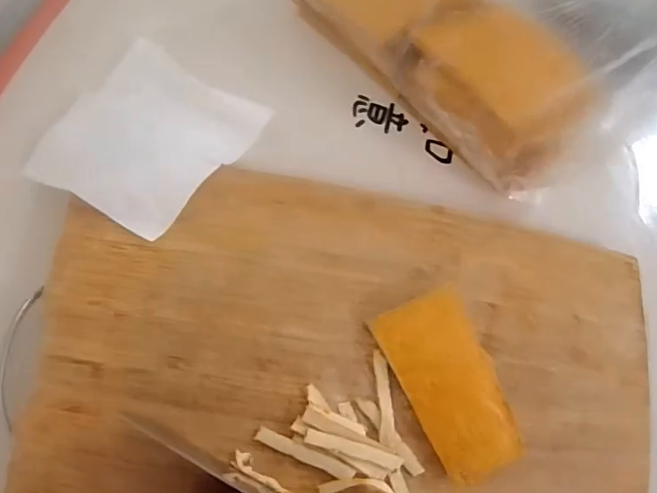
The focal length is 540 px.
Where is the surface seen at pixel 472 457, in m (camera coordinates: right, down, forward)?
(0.100, 0.138, 0.334)

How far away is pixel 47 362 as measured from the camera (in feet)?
1.010

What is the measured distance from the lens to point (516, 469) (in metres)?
0.345

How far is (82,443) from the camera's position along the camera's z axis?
0.971 ft

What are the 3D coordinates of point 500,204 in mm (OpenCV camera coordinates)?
(149, -38, 448)

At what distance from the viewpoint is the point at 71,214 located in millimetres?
353

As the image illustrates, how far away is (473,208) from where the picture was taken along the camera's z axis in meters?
0.436

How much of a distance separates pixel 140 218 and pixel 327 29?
259 millimetres

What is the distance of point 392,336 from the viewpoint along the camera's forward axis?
1.181ft

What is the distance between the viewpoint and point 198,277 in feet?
1.168

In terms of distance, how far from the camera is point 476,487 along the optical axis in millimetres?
334

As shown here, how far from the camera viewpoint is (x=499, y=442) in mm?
340

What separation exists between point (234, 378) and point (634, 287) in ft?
1.189

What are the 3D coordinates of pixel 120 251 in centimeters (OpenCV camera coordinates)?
(-14.3, 0.1, 35.2)
